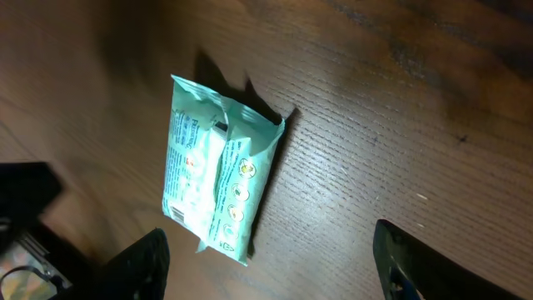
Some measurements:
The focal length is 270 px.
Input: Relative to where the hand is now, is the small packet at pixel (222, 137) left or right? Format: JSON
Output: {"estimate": "left"}
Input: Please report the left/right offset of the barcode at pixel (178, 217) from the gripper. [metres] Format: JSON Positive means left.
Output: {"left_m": 0.07}
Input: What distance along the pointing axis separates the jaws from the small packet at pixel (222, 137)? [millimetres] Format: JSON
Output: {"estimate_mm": 74}
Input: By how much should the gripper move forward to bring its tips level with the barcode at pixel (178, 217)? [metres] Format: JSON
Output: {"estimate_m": 0.09}
